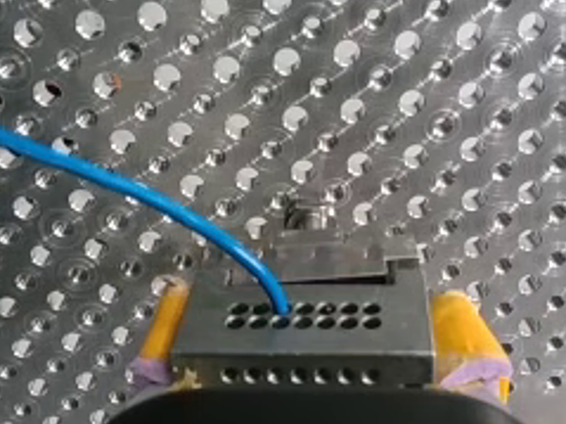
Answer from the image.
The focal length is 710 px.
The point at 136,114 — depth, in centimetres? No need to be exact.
25 cm.
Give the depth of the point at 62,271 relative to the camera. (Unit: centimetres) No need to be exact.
27 cm.
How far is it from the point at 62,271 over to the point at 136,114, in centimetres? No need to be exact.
7 cm.
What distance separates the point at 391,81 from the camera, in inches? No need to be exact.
9 in.
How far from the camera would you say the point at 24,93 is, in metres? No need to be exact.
0.24 m.
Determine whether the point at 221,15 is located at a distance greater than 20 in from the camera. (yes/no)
No.
